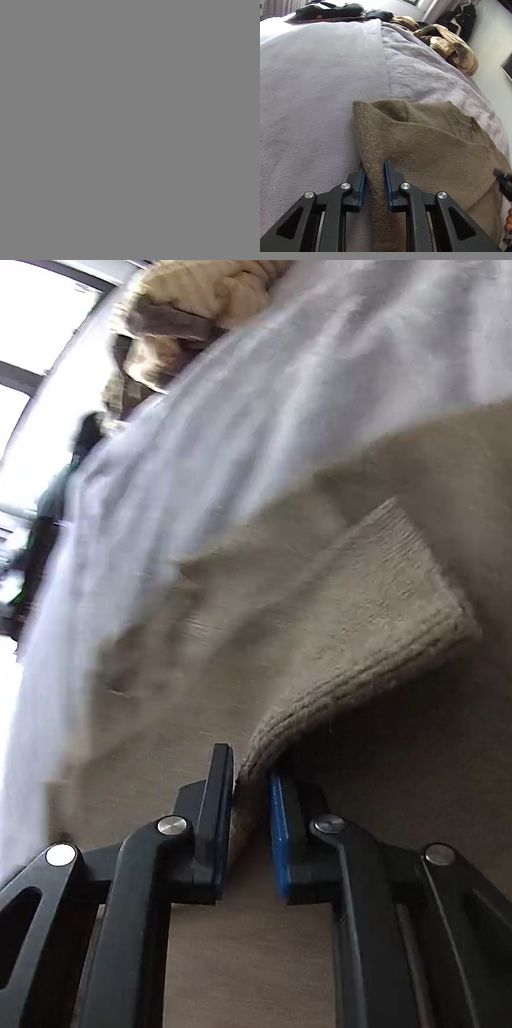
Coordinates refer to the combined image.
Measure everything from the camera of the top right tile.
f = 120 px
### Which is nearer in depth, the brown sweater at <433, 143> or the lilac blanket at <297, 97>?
the lilac blanket

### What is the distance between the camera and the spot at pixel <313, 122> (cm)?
11.0 centimetres

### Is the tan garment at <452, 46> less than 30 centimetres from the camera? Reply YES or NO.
NO

